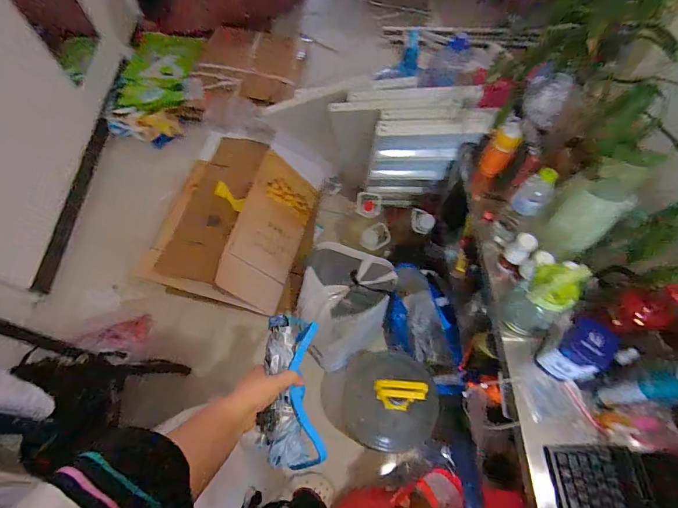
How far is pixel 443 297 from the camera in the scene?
1.18 meters

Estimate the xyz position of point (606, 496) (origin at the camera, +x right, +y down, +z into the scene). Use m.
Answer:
(0.492, 0.446, 0.662)

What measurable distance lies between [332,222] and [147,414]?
3.500 feet

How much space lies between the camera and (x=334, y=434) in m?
1.30

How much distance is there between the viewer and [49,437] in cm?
101.0

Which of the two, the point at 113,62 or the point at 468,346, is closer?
the point at 468,346

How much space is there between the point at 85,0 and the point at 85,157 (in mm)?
763

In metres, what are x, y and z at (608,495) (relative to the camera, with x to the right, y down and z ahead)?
(0.496, 0.444, 0.661)

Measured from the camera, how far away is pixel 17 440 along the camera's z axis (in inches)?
28.47

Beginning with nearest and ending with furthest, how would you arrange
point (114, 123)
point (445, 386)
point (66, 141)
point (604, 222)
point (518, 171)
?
point (604, 222)
point (518, 171)
point (445, 386)
point (66, 141)
point (114, 123)

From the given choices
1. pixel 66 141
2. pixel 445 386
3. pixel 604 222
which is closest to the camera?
pixel 604 222

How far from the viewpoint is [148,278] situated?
5.198 ft

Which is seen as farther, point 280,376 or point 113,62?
point 113,62

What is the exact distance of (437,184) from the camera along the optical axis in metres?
1.22

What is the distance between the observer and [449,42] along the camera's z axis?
5.636ft

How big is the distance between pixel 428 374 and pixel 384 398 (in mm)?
322

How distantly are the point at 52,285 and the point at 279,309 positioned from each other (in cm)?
99.0

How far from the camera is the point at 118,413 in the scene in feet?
3.71

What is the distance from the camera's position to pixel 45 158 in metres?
1.53

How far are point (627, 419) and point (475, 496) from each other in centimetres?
49.9

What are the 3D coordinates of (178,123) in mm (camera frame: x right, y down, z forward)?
(-855, -698, 1916)

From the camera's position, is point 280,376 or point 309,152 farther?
point 309,152

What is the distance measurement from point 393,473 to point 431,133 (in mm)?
1093
